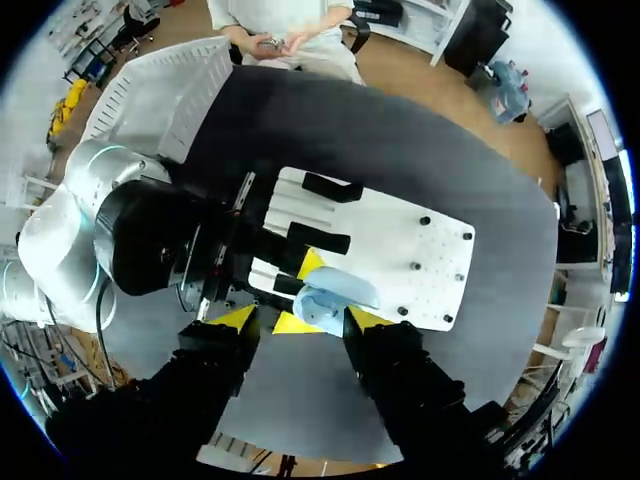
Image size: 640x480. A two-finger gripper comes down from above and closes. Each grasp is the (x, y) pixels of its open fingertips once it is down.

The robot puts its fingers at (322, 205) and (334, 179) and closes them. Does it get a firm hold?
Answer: Yes

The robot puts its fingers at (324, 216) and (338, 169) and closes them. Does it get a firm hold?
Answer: Yes

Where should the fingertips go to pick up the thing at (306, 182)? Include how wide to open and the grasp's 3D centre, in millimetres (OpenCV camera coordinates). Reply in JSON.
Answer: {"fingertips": [[326, 208], [335, 175]], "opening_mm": 43, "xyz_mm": [27, -50, 251]}

